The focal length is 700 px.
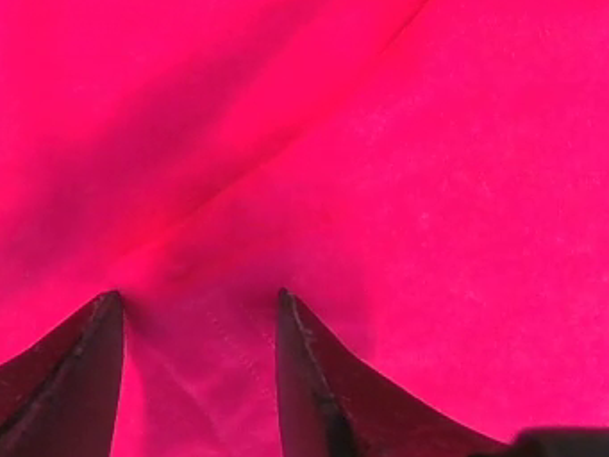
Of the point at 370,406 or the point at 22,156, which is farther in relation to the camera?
the point at 22,156

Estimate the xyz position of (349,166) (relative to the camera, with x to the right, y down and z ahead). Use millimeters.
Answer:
(8, -12, 137)

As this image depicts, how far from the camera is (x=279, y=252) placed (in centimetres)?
14.5

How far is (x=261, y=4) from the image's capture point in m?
0.12

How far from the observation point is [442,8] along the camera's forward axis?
127 mm

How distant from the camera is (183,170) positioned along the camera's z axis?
138 mm

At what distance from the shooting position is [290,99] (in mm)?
133

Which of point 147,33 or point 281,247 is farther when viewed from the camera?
point 281,247

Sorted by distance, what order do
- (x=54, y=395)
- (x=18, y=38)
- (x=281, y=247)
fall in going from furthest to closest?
(x=281, y=247)
(x=18, y=38)
(x=54, y=395)

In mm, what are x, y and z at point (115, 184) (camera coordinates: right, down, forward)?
(-38, -9, 138)

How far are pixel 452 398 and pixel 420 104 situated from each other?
75 millimetres

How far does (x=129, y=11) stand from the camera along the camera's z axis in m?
0.12

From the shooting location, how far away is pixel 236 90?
0.13 m

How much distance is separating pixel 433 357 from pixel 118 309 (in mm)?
72

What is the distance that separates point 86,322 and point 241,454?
69 millimetres

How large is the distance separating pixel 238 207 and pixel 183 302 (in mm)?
24

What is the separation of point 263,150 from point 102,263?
0.04 m

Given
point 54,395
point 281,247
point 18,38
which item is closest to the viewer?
point 54,395

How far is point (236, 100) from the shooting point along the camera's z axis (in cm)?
13.2

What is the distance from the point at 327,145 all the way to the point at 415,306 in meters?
0.04

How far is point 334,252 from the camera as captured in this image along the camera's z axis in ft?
0.48

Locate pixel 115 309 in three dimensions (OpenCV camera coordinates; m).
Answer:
(-0.037, 0.016, 0.134)

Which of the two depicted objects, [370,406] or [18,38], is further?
[18,38]
